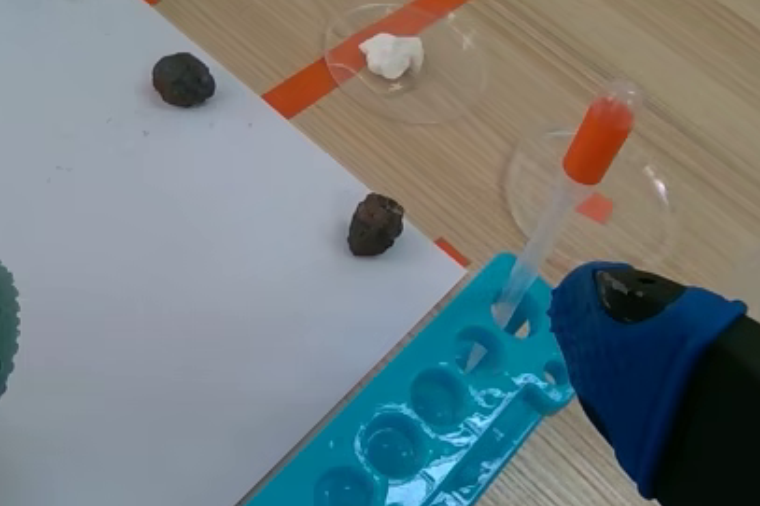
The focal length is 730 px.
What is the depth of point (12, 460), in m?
0.270
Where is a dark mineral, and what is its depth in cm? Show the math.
Position in the image: (374, 230)
Edge pixels: (368, 254), (385, 197)
Size in the image = sqrt((385 - 368)^2 + (254 - 197)^2) = 59 px
Physical size ≈ 2.7 cm
Distance = focal length * physical size / size in the image = 730 * 2.7 / 59 = 33.4 cm
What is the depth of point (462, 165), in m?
0.386
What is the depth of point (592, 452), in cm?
31.7
